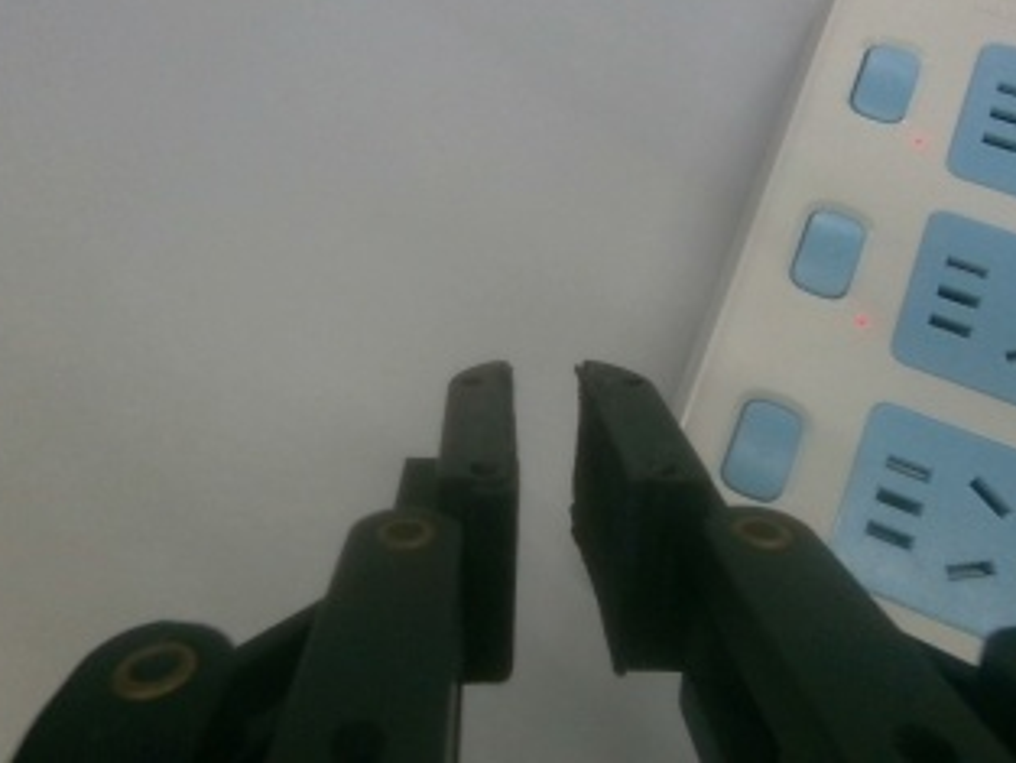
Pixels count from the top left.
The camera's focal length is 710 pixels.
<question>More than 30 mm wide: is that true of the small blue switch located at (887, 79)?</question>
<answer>no</answer>
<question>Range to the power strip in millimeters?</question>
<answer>around 130 mm</answer>
